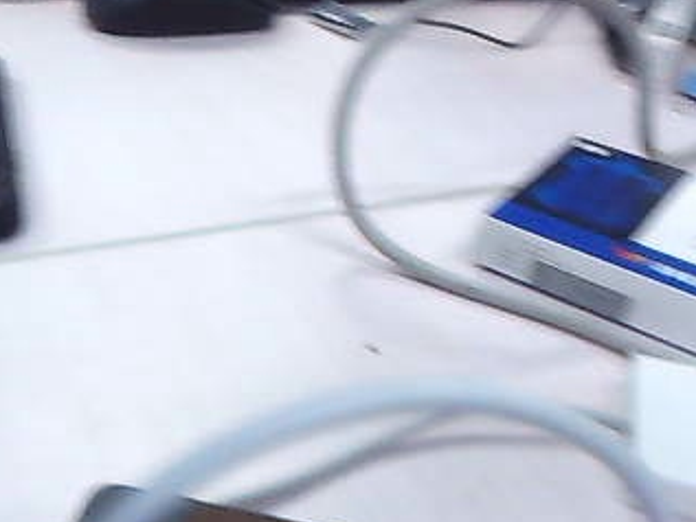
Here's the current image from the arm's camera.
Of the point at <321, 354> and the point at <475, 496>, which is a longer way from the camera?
The point at <321, 354>
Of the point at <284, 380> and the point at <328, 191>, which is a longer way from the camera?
The point at <328, 191>
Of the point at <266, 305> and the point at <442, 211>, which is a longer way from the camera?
The point at <442, 211>
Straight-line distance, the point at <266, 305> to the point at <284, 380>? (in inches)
1.7 inches
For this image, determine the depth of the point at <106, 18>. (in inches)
22.4 inches
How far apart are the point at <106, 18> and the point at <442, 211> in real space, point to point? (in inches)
9.6 inches
